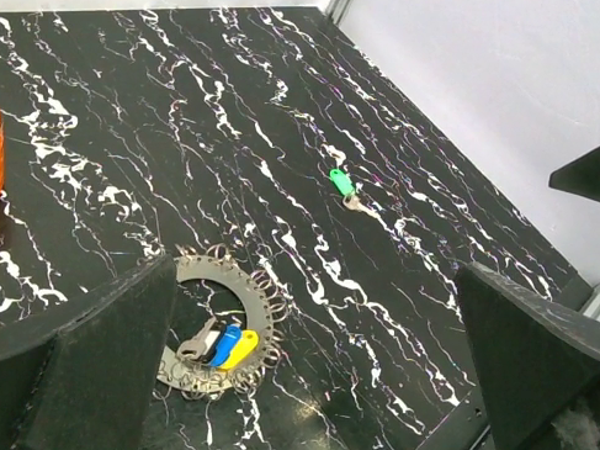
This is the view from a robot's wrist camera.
What's the approach-axis offset to the yellow key from the fingertips? A rough figure will do. Tell me briefly. 113mm ahead.
Sideways distance, fingertips to the yellow key? A rough figure will do. Tell me briefly. Roughly 72mm left for the yellow key.
